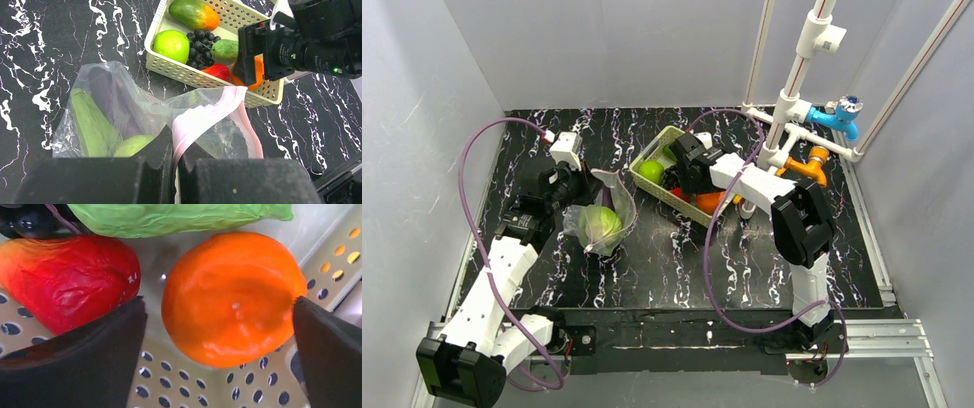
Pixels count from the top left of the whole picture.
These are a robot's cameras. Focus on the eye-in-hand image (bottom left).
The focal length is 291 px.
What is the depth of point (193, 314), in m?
0.14
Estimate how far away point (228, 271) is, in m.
0.14
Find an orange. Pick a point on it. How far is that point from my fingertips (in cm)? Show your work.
Where the fingertips would meet: pixel (218, 302), depth: about 14.9 cm
Orange: pixel (229, 295), depth: about 13.7 cm
Ahead = object depth - fingertip depth = 13.7 - 14.9 = -1.2 cm
Right of the fingertips: about 0.5 cm
Down from the fingertips: about -0.4 cm
Straight-line distance = sqrt(ahead^2 + right^2 + down^2) = sqrt((-1.2)^2 + 0.5^2 + (-0.4)^2) = 1.4 cm
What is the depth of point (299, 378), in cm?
17.2
